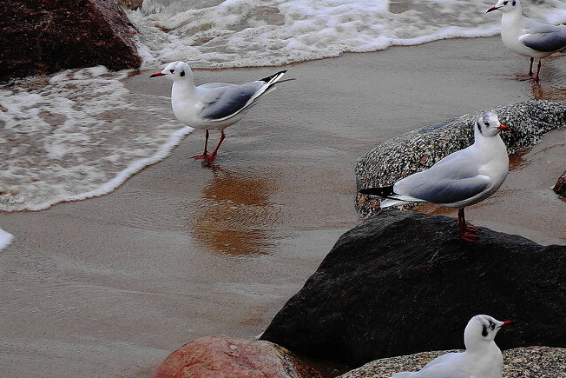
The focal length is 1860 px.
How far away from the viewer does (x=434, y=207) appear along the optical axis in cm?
1269

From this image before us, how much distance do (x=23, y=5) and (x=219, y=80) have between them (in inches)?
101

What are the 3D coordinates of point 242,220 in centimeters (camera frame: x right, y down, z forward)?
(-29, 22, 1325)

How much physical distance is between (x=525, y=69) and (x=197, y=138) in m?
3.30

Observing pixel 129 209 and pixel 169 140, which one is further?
pixel 169 140

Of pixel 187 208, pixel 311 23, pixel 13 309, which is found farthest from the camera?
pixel 311 23

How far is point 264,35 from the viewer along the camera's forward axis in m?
20.4

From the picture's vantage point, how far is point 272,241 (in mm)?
12550

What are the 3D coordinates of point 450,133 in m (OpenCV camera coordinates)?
(1.18, -0.39, 13.14)

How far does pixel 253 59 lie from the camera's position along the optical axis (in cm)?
1920

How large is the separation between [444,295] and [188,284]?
275cm

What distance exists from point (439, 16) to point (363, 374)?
13426 mm

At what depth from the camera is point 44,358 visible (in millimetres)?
10047

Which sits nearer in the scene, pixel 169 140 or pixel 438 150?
pixel 438 150

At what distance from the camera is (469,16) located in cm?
2109

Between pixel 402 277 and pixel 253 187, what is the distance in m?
4.96

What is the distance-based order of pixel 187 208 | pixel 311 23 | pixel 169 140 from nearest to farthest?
pixel 187 208, pixel 169 140, pixel 311 23

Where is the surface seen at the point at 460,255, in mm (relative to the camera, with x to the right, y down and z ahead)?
(886, 334, 9300)

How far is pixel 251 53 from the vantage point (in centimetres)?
1954

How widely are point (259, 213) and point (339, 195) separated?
61 cm

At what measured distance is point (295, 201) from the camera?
13590 mm

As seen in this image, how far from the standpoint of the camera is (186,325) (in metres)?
10.6

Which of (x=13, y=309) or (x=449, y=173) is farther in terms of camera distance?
(x=13, y=309)
